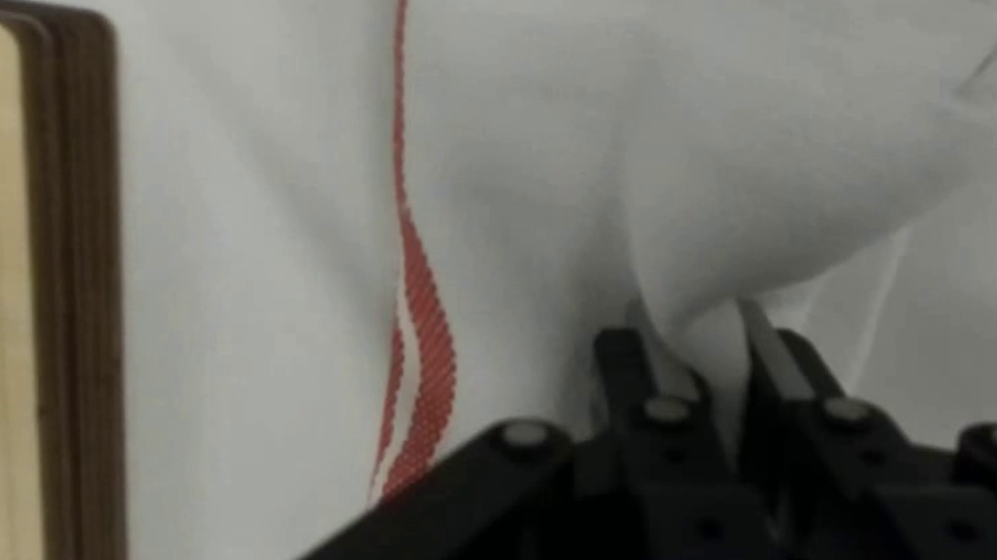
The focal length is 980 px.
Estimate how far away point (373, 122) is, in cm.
19.5
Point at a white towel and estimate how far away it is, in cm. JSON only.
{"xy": [709, 82], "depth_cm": 14.6}
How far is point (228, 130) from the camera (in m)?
0.200
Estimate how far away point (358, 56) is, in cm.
19.1
